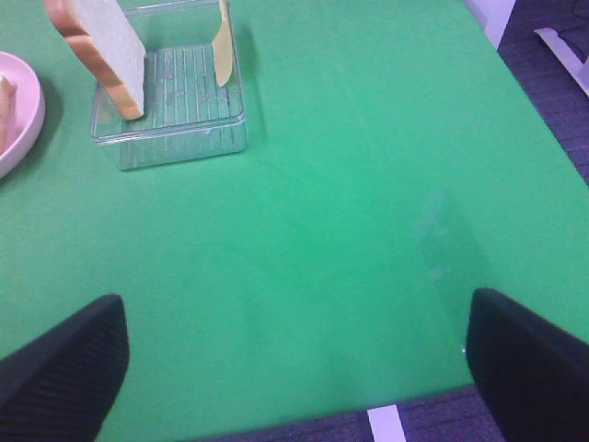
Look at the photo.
Of the point at column 123, row 116 and the floor at column 551, row 83, the one in front from the camera's view is the point at column 123, row 116.
Of the point at column 107, row 352 and the bread at column 101, row 50, the lower depth value goes to the point at column 107, row 352.
Checking the point at column 515, row 258 against the point at column 365, row 125, the one with less depth is the point at column 515, row 258.
The estimated depth of the point at column 363, row 364 from the camera is 0.316 metres.
Going straight from the floor at column 551, row 83 to the point at column 130, row 227 covers 1.603 metres.
The point at column 363, row 122 appears at a camera distance of 0.446 metres.
